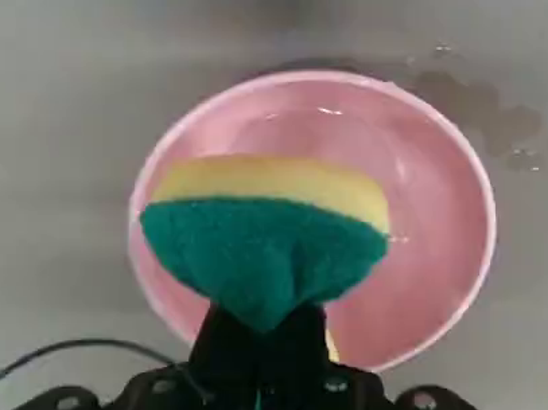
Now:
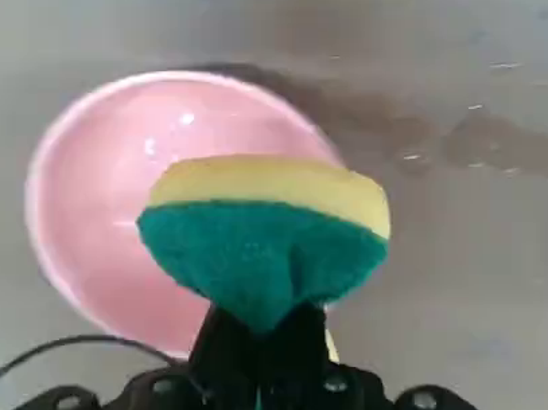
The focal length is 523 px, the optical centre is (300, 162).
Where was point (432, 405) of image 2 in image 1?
on the gripper
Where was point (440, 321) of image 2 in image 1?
[543, 319]
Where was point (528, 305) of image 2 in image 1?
out of view
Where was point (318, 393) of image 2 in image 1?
on the gripper
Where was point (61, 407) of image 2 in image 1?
on the gripper
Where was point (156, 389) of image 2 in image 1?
on the gripper
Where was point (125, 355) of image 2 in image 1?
hidden
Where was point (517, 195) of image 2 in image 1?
out of view
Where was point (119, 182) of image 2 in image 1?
hidden
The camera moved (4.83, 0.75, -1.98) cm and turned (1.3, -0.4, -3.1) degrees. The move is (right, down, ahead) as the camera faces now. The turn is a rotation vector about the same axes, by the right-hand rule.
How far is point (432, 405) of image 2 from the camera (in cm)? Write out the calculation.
Same point in image 1: it moves with the camera, so can't triangulate
Estimated depth ≈ 9.7 cm
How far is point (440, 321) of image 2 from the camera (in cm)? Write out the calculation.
Same point in image 1: (543, 319)
Lens distortion: small
Corrected for the turn = (543, 319) rotated by (-1.3, 0.4, 3.1) degrees = (540, 346)
Disparity in x = 540 − 440 = 100 px
Pixels from centre = 540 − 300 = 240 px
Depth = (focal length × move right − pixels from centre × move ahead) / disparity = (523 × 4.83 − 240 × (-1.98)) / 100 = (2526.09 − (-475.2)) / 100 = 3001.29 / 100 = 30.0 cm
